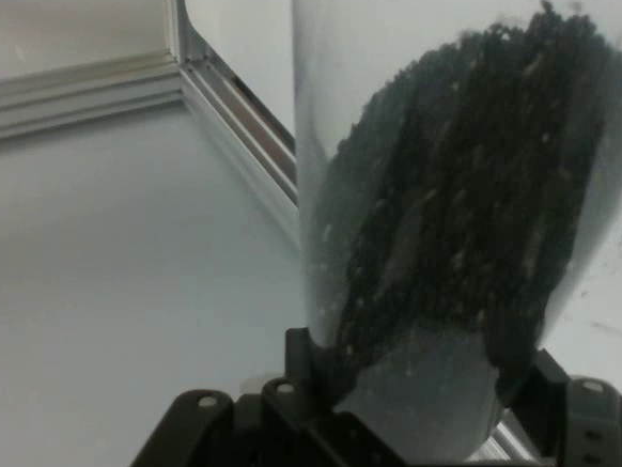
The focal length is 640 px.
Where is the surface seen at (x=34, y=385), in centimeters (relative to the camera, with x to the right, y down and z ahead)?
(-25.8, 14.2, 60.3)

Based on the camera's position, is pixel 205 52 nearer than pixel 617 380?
No

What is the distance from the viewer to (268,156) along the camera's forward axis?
816 mm

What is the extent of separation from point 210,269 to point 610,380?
460 millimetres

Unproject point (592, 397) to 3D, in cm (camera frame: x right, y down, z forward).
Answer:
(5.6, 3.3, 13.1)

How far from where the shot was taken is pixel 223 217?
31.40 inches

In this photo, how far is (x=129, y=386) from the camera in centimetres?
61.1

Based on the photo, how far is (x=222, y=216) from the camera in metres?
0.799

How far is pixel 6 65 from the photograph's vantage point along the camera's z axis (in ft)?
3.181

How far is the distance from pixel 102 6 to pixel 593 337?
100.5 centimetres

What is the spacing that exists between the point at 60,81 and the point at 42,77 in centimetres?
2.6

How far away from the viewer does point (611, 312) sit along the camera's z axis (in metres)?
0.357

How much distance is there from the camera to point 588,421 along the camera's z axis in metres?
0.117

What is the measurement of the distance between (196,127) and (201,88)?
2.28 inches

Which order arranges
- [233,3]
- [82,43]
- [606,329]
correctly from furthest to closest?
[82,43] → [233,3] → [606,329]

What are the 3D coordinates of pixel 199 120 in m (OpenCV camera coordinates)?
(-0.162, -0.165, 0.938)

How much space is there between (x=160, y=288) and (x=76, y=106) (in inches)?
13.35

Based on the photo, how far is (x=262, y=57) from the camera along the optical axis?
25.53 inches

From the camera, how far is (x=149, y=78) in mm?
932

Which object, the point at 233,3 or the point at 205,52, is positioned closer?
the point at 233,3

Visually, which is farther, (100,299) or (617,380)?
(100,299)

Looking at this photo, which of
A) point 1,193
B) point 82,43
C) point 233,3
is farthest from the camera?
point 82,43

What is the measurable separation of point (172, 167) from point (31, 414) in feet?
1.245
